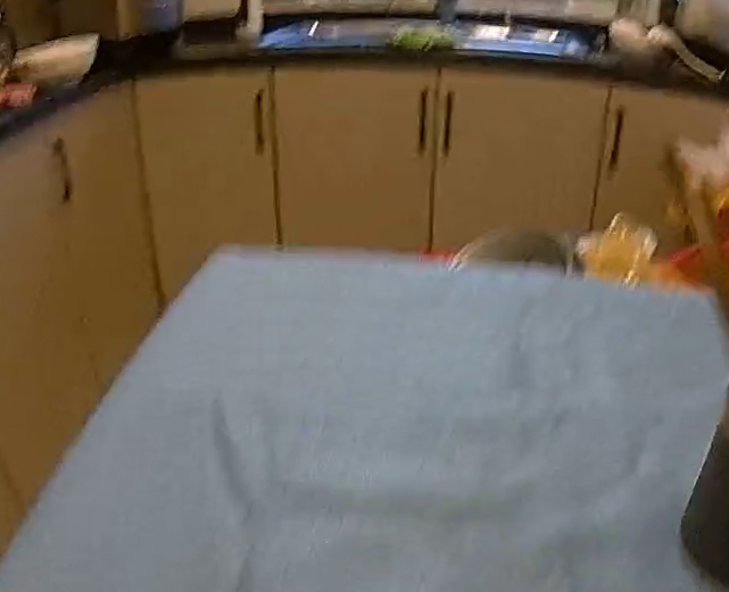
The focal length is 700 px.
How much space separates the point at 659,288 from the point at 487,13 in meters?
1.50

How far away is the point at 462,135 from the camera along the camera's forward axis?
4.831 ft

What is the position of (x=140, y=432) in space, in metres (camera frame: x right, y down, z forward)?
(-0.144, 0.081, 0.421)

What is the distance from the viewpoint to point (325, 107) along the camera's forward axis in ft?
4.92

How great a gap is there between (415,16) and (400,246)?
72.0 centimetres

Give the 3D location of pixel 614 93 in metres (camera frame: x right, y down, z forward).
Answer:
(0.502, -0.443, 1.358)

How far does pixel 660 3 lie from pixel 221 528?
1.82 m

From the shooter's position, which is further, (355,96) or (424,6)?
(424,6)

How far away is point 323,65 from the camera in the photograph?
1454mm

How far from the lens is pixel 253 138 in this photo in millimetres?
1563

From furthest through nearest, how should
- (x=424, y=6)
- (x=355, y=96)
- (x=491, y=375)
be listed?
(x=424, y=6) > (x=355, y=96) > (x=491, y=375)

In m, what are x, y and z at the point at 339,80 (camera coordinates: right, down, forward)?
(-0.065, -0.470, 1.463)

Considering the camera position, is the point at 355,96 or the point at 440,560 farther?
the point at 355,96

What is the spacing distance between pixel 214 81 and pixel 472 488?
1.35 metres

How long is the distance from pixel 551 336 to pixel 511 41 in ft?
3.97

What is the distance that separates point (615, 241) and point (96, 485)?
2.456 feet

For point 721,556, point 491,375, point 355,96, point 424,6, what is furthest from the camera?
point 424,6

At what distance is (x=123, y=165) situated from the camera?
61.02 inches

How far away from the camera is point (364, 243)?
1.64m

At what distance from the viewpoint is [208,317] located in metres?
0.54

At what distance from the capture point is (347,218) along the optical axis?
1621mm

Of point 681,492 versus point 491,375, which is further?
point 491,375

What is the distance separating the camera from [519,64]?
1379 mm
